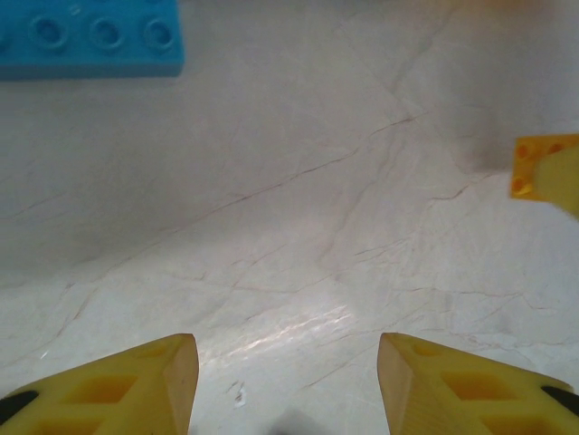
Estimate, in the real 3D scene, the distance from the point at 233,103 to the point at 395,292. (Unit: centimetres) About 12.7 centimetres
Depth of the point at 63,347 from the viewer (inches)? About 5.3 inches
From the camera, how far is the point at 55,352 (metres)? About 0.134 metres
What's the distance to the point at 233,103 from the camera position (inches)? About 5.9 inches
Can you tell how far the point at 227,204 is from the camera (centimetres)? About 15.3 centimetres
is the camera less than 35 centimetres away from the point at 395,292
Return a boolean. True
